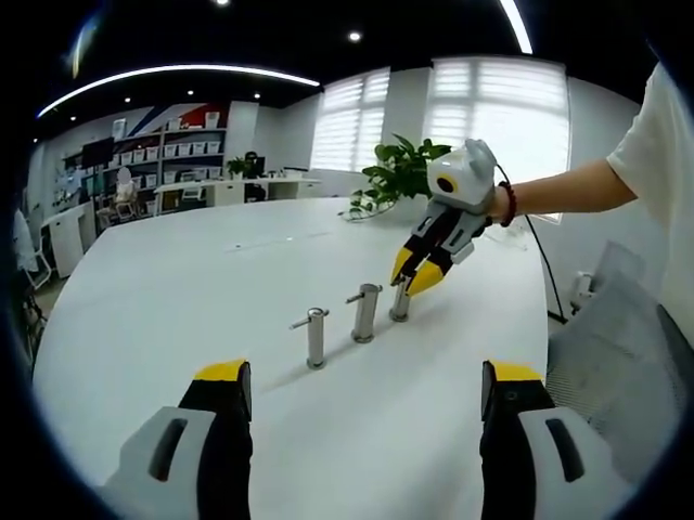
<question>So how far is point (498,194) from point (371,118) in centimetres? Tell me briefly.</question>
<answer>Around 349.5cm.</answer>
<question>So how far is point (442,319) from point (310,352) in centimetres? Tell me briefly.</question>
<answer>Around 19.8cm.</answer>
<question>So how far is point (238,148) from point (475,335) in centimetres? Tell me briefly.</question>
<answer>Around 568.4cm.</answer>
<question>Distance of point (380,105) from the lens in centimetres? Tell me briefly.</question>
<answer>Roughly 285.2cm.</answer>
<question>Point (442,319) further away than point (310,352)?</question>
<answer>Yes.</answer>
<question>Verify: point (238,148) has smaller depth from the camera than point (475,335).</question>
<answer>No.</answer>
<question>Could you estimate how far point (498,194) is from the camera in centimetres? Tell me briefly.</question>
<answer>Somewhere near 25.0cm.</answer>
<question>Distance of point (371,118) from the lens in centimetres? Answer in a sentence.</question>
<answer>It's about 301.4cm away.</answer>
